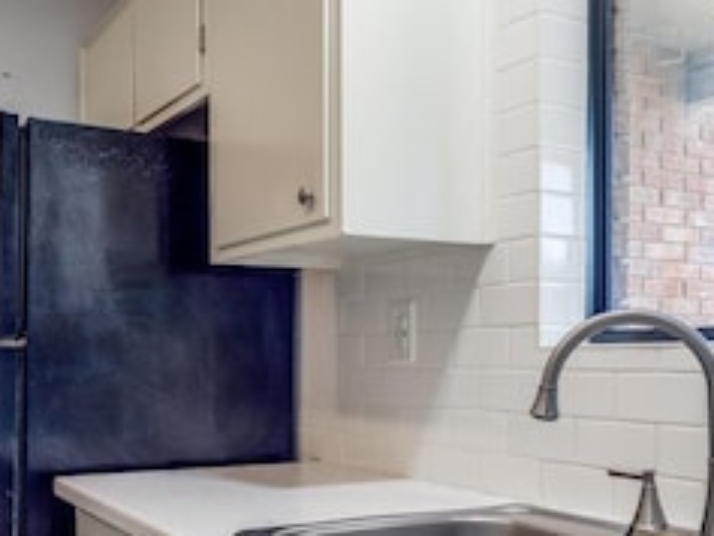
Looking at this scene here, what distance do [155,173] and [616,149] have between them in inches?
38.6

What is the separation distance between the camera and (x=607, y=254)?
1.78 m

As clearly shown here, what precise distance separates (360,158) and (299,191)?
135 mm

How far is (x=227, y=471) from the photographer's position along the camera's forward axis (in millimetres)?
2022

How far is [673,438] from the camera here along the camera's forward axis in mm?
1485

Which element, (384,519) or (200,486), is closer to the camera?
(384,519)

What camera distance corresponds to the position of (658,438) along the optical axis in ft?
4.94

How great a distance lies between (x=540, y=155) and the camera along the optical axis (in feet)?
5.65

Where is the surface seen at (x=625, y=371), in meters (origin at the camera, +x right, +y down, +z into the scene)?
(0.43, 0.18, 1.57)

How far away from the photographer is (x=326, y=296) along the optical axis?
2.26m

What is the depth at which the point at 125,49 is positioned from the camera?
2471mm

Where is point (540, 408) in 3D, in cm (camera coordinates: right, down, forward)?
(26, 21, 135)

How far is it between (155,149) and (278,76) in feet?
1.46

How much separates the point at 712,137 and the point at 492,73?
1.33ft

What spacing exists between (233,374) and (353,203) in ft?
2.38

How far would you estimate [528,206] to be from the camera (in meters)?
1.73

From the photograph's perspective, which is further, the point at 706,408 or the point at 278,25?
the point at 278,25

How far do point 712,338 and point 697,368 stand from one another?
0.10 metres

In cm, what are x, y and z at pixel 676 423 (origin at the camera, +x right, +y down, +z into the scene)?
(48, 25, 148)

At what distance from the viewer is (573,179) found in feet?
5.79
